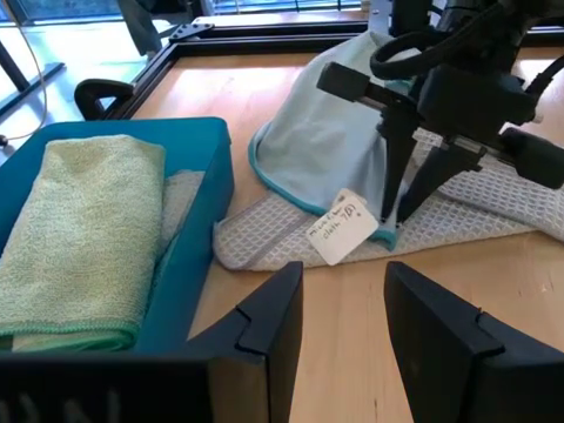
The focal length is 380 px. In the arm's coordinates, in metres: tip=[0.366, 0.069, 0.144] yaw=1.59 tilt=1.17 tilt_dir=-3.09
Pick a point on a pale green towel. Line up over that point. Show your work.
Pale green towel: at (75, 229)
Where the gripper would land: below the image
Error right in the image ~ -0.185 m
Error up in the image ~ 0.122 m
Image right, in the arm's axes = (cos(yaw), sin(yaw)) = (cos(1.59), sin(1.59)) = (-0.019, 1.000)
Image up, in the arm's axes = (-sin(yaw), cos(yaw)) = (-1.000, -0.019)
Move = error right * image right + error up * image up = -0.185 * (-0.019, 1.000) + 0.122 * (-1.000, -0.019) = (-0.118, -0.187) m
Goal = tip + move = (0.366, 0.069) + (-0.118, -0.187) = (0.248, -0.118) m
Length of the move = sqrt((-0.118)**2 + (-0.187)**2) = 0.221 m
Lined up before moving (within 0.02 m)? 0.221 >= 0.02, so no
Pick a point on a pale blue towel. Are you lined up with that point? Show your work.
Pale blue towel: at (321, 134)
Where the gripper would land: below the image
Error right in the image ~ -0.010 m
Error up in the image ~ 0.285 m
Image right, in the arm's axes = (cos(yaw), sin(yaw)) = (cos(1.59), sin(1.59)) = (-0.019, 1.000)
Image up, in the arm's axes = (-sin(yaw), cos(yaw)) = (-1.000, -0.019)
Move = error right * image right + error up * image up = -0.010 * (-0.019, 1.000) + 0.285 * (-1.000, -0.019) = (-0.285, -0.015) m
Goal = tip + move = (0.366, 0.069) + (-0.285, -0.015) = (0.081, 0.054) m
Length of the move = sqrt((-0.285)**2 + (-0.015)**2) = 0.285 m
Lined up (within 0.02 m)? 0.285 >= 0.02, so no
